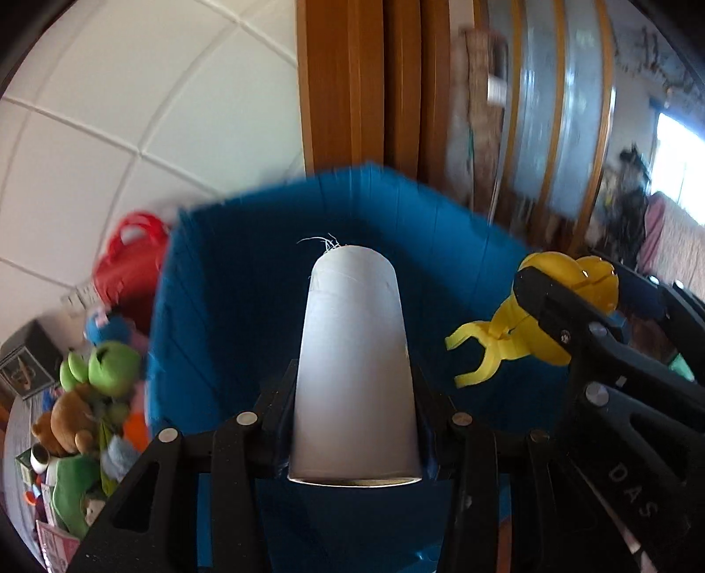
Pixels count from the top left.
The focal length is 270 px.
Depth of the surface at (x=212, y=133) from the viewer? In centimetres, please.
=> 52.5 centimetres
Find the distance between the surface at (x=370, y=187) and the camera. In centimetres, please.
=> 52.7 centimetres
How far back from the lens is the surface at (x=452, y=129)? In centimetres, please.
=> 77.9 centimetres
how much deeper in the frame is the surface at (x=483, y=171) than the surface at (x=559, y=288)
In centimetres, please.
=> 84.4 centimetres
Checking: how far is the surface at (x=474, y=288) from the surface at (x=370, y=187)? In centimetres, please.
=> 30.5 centimetres
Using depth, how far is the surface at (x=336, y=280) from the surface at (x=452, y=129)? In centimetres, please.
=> 95.9 centimetres
